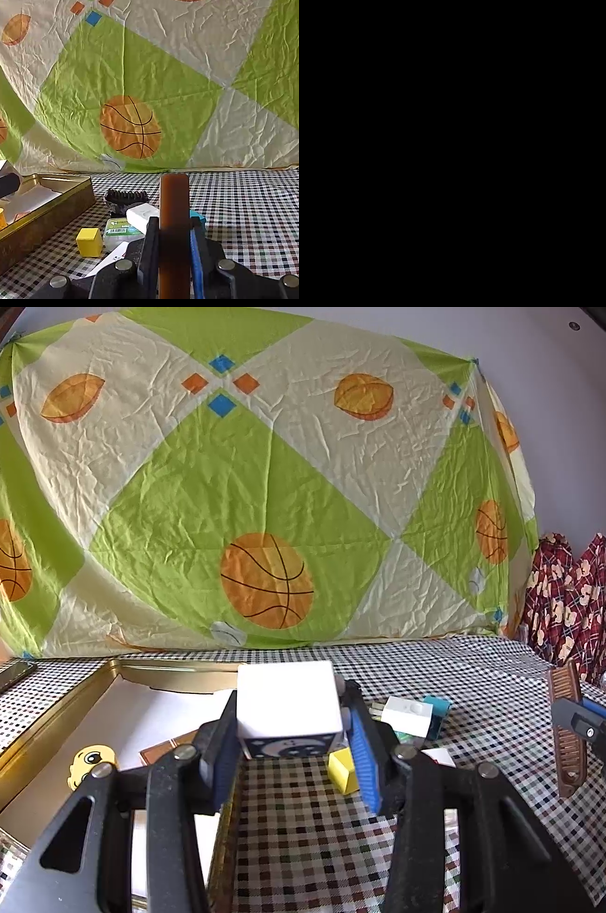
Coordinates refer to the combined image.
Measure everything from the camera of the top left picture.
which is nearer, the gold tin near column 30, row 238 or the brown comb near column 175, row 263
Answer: The brown comb.
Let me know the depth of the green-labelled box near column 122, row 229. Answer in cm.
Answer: 25.8 centimetres.
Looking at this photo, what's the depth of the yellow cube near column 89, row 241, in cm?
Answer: 23.6 centimetres.
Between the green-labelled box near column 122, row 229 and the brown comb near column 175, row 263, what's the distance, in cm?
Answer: 17.6 centimetres.
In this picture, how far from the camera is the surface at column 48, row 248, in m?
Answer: 0.259 metres.
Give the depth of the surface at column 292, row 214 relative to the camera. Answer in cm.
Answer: 27.3 centimetres.
